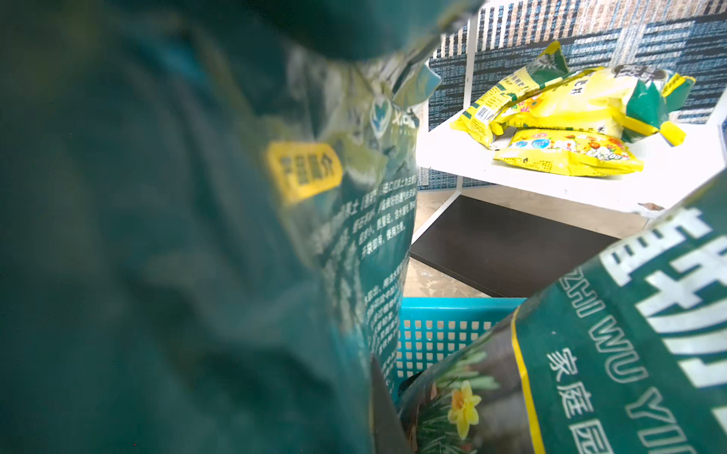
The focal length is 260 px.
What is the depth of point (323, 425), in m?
0.061
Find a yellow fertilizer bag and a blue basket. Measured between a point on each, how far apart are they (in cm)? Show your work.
Yellow fertilizer bag: pixel (574, 153), depth ≈ 23.9 cm
Blue basket: pixel (440, 324), depth ≈ 25.2 cm
Difference across the image ≈ 19.6 cm
Depth difference = 25.2 − 23.9 = 1.3 cm
Straight-line distance = √(difference across the image² + depth difference²) = √(19.6² + 1.3²) = 19.6 cm
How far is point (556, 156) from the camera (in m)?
0.248
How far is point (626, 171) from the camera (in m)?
0.220
